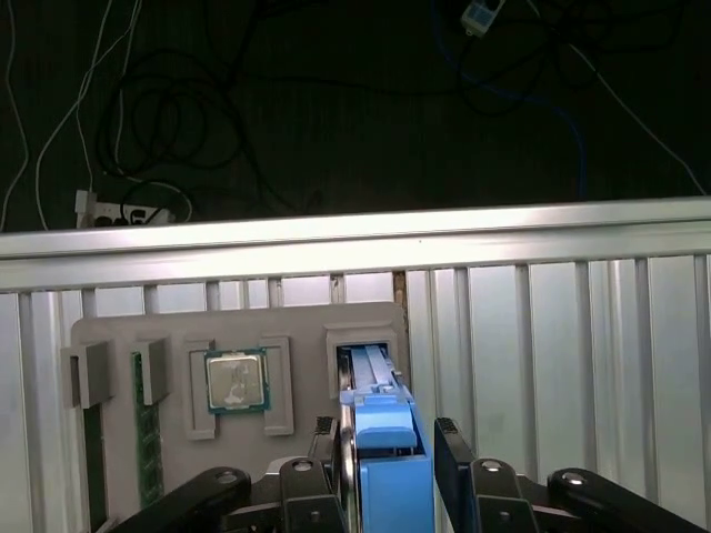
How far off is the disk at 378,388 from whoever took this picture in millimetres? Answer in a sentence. It's roughly 165 millimetres from the lens.
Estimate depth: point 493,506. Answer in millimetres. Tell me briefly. 88 millimetres from the camera.
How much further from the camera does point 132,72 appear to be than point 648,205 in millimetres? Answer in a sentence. Depth difference is 815 millimetres.
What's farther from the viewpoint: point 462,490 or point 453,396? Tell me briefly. Point 453,396, I'd say.
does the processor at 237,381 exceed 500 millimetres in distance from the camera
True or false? False.
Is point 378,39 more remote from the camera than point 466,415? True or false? True.
